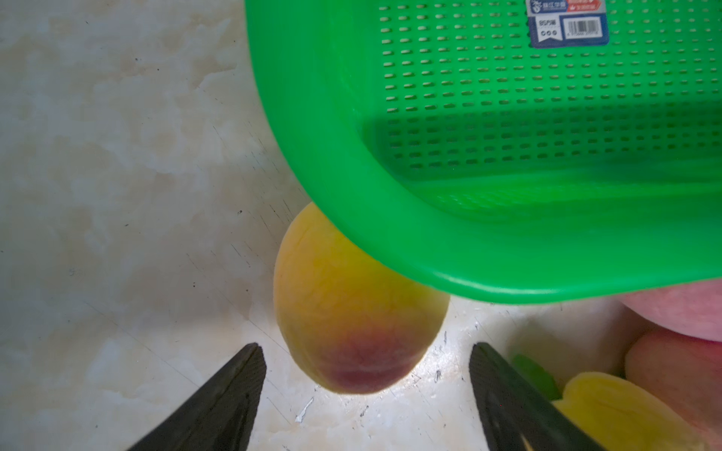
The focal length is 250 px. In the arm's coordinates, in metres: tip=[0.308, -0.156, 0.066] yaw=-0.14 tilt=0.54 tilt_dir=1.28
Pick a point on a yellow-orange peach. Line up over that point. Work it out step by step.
Yellow-orange peach: pixel (351, 312)
Where the gripper would land: (363, 360)
Offset right in the picture ≈ -0.005 m
Offset up in the picture ≈ 0.022 m
Picture right, in the arm's axes = (cos(yaw), sin(yaw)) = (cos(-0.14), sin(-0.14)) = (0.990, -0.140)
Picture up, in the arm's axes = (-sin(yaw), cos(yaw)) = (0.140, 0.990)
Move = offset right * picture right + offset up * picture up = -0.005 * (0.990, -0.140) + 0.022 * (0.140, 0.990) = (-0.002, 0.022) m
New position = tip + move = (0.308, -0.156) + (-0.002, 0.022) = (0.306, -0.134) m
Length of the move = sqrt((-0.002)^2 + 0.022^2) = 0.022 m
Lined up before the move (within 0.02 m)? 0.022 >= 0.02, so no
